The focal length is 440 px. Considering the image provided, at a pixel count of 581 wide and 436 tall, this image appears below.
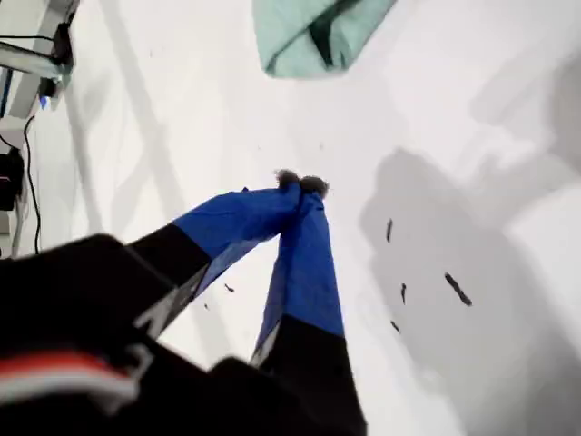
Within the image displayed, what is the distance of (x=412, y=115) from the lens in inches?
8.66

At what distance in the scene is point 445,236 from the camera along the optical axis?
8.18 inches

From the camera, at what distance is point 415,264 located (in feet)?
0.716

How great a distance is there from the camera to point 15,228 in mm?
720

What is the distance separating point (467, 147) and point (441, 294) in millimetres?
68

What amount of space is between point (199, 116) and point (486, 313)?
251mm

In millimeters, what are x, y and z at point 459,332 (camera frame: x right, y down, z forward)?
(78, 52, 202)

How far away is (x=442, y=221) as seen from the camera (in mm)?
209

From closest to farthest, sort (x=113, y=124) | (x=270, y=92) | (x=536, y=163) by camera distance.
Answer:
(x=536, y=163) < (x=270, y=92) < (x=113, y=124)

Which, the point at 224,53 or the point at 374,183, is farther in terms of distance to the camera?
the point at 224,53

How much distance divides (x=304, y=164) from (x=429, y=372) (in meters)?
0.133

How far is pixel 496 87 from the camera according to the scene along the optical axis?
0.193m

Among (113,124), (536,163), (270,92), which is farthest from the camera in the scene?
(113,124)

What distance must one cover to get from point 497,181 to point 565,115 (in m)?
0.035

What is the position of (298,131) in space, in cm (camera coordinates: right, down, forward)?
(0.6, -5.4, 27.4)

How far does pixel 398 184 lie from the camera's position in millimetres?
225

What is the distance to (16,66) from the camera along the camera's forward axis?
54.3cm

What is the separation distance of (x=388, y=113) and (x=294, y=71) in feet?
0.233

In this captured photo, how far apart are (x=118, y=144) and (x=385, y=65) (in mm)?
311

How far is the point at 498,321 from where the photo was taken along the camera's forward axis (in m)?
0.190

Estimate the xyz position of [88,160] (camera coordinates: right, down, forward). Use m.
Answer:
(-0.226, -0.066, 0.507)

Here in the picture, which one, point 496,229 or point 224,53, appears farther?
point 224,53
